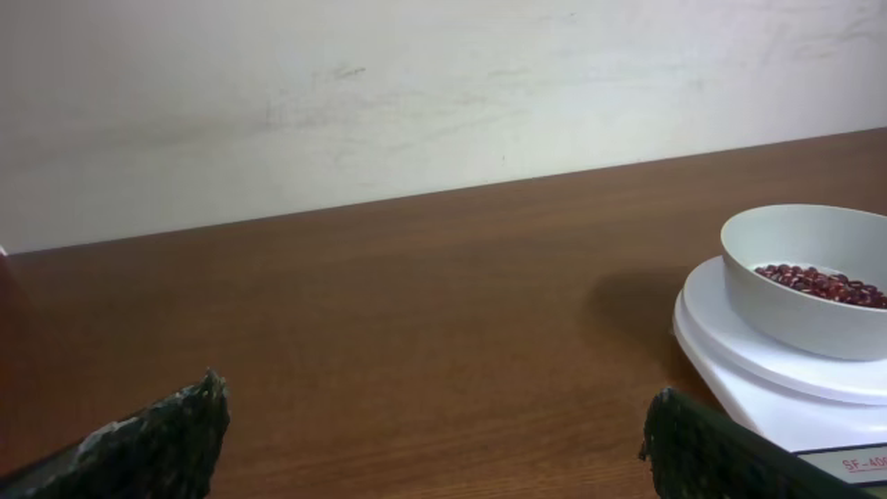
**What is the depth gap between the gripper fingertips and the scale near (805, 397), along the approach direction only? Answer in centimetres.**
12.0 cm.

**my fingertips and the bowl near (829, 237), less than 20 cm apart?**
No.

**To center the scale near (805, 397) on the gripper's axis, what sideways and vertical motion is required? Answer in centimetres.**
Right: 20.5 cm, then down: 11.3 cm.

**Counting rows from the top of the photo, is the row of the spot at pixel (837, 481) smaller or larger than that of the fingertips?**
Larger.

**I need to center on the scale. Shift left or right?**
Right.

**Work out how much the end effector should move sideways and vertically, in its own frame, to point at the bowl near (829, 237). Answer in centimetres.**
Right: 26.8 cm, then down: 5.6 cm.

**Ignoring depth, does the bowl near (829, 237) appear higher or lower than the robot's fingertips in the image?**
Higher.

